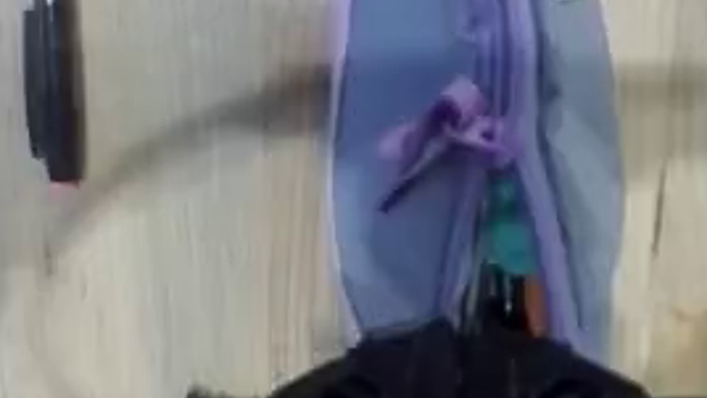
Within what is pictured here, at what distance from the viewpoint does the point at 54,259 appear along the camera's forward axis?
343 millimetres

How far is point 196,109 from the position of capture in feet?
1.09

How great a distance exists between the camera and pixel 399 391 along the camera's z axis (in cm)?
17.2

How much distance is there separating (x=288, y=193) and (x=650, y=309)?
13.4cm

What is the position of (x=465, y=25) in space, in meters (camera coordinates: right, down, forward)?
(0.027, -0.042, 0.234)

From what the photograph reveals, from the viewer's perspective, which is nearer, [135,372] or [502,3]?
[502,3]

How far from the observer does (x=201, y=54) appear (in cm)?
33.0

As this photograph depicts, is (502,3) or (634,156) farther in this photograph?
(634,156)

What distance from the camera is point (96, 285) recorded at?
344 mm

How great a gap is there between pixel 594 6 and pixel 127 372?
20.3 cm

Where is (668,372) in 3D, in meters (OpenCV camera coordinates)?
(0.114, 0.063, 0.338)

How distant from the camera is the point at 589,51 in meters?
0.26

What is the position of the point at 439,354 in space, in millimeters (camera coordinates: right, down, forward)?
(16, 29, 179)

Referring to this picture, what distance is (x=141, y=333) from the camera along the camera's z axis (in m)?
0.35

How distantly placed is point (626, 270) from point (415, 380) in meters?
0.18

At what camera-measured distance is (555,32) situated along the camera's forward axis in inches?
9.88

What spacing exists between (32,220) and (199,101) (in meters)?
0.07

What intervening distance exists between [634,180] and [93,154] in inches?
7.23

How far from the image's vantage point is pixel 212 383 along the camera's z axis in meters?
0.35

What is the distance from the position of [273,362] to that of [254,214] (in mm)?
54
